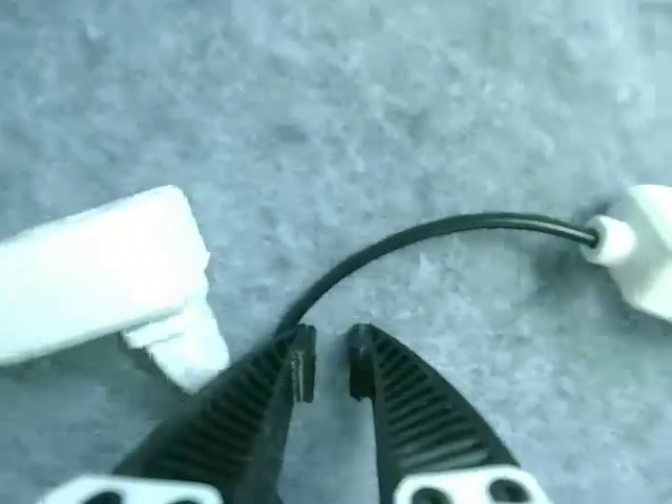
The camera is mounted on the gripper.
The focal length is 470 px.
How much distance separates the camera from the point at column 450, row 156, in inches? Approximately 5.1 in
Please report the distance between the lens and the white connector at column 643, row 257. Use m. Approximately 0.118 m
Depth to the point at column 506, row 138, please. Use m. Approximately 0.128 m
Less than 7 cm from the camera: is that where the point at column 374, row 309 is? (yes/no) No
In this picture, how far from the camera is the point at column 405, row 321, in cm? Approximately 13.7 cm
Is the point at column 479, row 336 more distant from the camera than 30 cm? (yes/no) No
